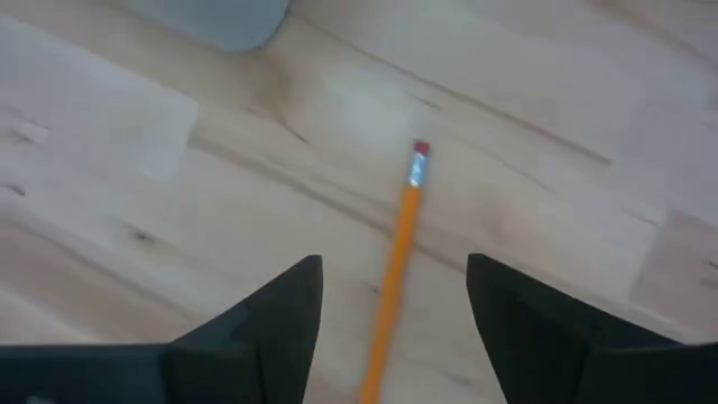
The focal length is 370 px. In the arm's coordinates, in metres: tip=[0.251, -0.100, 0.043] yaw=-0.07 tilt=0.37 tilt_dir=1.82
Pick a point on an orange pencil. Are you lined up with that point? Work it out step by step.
Orange pencil: pixel (389, 301)
Where the gripper would land: (398, 243)
Offset right in the picture ~ -0.004 m
Offset up in the picture ~ -0.026 m
Picture right, in the arm's axes = (cos(yaw), sin(yaw)) = (cos(-0.07), sin(-0.07)) = (0.998, -0.070)
Picture up, in the arm's axes = (-sin(yaw), cos(yaw)) = (0.070, 0.998)
Move = offset right * picture right + offset up * picture up = -0.004 * (0.998, -0.070) + (-0.026) * (0.070, 0.998) = (-0.006, -0.026) m
New position = tip + move = (0.251, -0.100) + (-0.006, -0.026) = (0.245, -0.126) m
Length of the move = sqrt((-0.006)**2 + (-0.026)**2) = 0.027 m
Lined up (within 0.02 m)? 0.027 >= 0.02, so no
